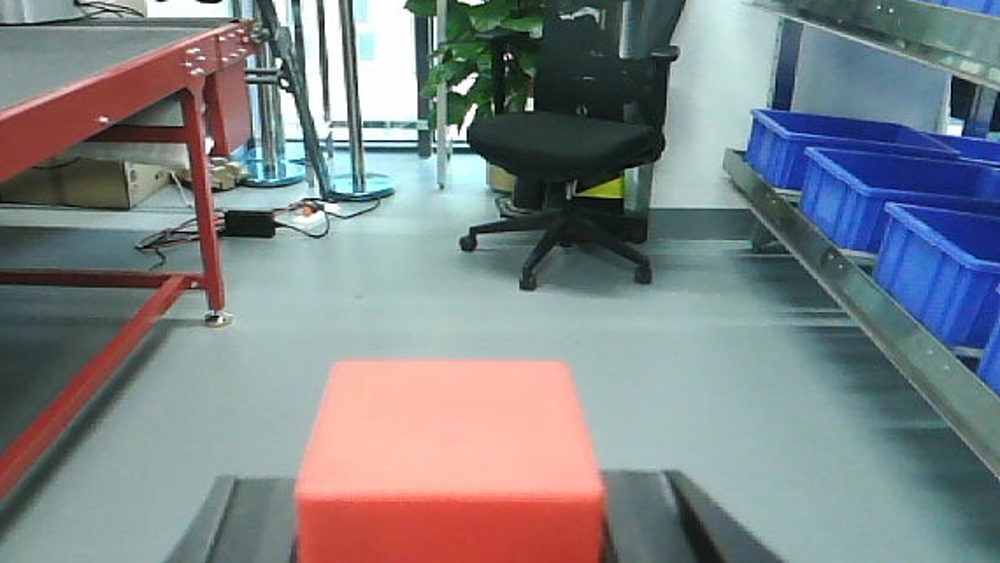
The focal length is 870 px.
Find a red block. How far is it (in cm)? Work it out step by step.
Pixel: (451, 491)
Edges: (299, 543), (599, 543)
Size in the image = 599 − 299 = 300 px
Actual size ≈ 3.1 cm
Distance from the camera = focal length × actual size ÷ size in the image = 870 × 3.1 ÷ 300 = 9.0 cm
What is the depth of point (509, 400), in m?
0.103
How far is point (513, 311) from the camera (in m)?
2.563
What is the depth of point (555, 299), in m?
2.635
